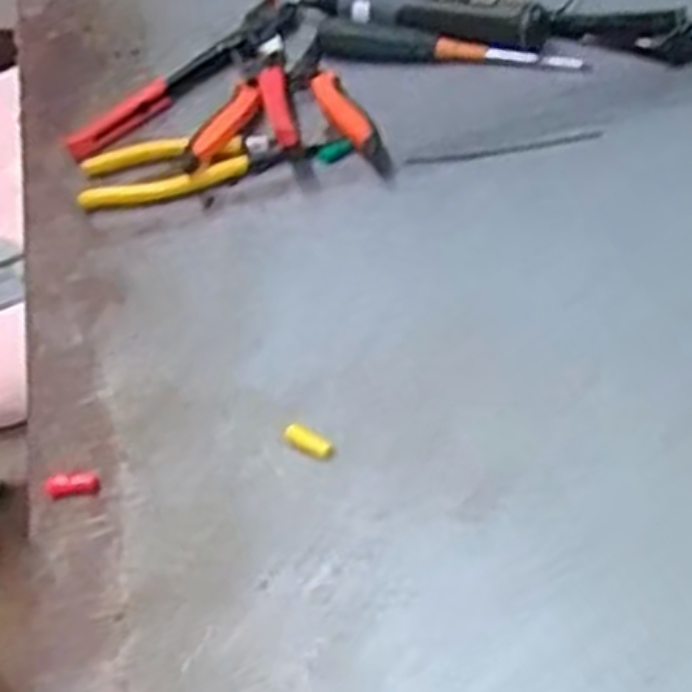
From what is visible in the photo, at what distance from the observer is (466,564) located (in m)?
0.483

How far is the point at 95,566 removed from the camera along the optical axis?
518mm

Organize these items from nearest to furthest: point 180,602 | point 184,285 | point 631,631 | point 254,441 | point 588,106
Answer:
point 631,631
point 180,602
point 254,441
point 184,285
point 588,106

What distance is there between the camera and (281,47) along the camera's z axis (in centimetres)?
74.6

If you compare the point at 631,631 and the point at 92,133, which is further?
the point at 92,133

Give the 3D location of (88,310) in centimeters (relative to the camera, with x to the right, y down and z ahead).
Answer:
(-14.1, -2.0, 62.8)

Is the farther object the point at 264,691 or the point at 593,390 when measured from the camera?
the point at 593,390

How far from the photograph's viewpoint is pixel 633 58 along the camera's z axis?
2.335 feet

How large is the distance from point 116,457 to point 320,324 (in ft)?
0.398

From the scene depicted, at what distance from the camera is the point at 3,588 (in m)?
0.925

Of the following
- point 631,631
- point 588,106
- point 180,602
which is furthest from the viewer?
point 588,106

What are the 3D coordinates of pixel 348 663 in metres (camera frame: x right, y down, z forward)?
(0.002, 0.128, 0.467)

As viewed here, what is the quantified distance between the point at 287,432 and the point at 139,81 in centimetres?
33.0

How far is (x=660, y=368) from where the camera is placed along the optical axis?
1.769 feet

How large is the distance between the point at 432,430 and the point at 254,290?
0.468ft

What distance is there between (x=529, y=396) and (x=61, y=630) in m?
0.232

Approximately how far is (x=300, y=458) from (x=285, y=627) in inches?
3.38

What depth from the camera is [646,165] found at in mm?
638

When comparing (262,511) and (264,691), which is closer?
(264,691)

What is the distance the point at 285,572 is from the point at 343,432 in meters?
0.078

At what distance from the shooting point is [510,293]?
0.581 m

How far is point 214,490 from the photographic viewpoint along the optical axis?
533mm

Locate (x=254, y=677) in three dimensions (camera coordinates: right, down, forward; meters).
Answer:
(-0.036, 0.133, 0.468)
